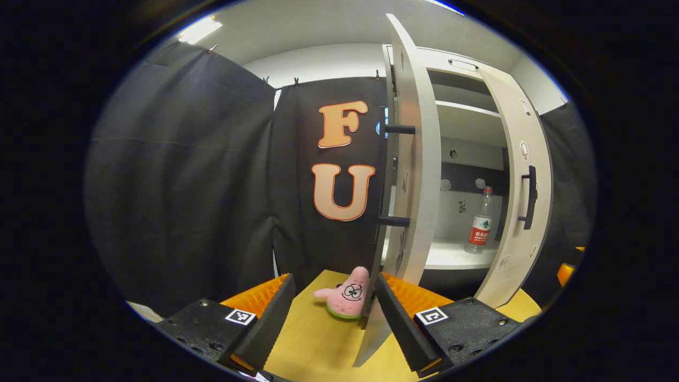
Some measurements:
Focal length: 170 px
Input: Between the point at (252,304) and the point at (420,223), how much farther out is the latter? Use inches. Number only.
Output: 1.8
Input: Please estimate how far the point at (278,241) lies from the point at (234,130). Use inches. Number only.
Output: 27.4
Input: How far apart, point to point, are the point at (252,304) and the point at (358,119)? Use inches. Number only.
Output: 35.5
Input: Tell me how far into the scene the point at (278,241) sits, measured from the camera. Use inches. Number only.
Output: 34.6
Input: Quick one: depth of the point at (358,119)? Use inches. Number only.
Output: 31.9
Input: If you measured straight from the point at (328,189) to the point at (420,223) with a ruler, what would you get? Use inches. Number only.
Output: 29.1
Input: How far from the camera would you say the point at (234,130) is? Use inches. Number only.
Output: 25.0
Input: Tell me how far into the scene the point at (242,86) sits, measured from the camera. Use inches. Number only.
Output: 24.0
